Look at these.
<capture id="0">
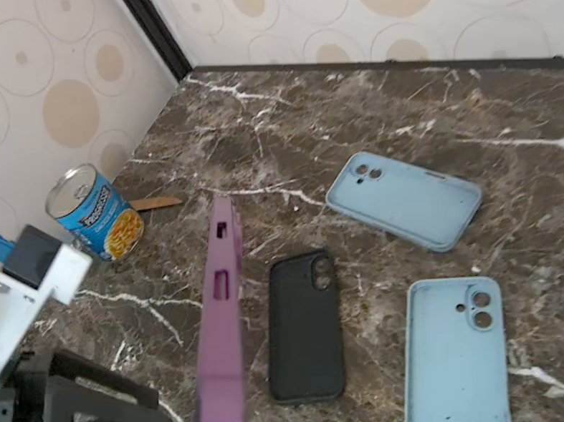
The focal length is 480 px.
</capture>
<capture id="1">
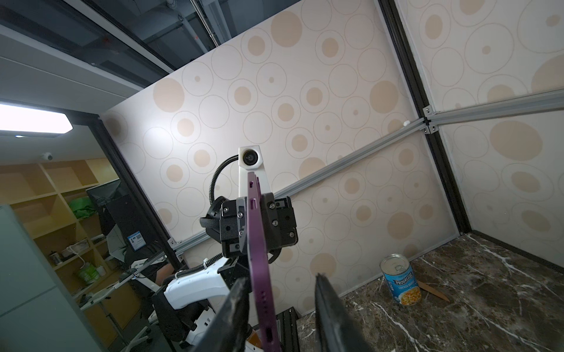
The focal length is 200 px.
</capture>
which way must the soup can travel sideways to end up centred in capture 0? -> right
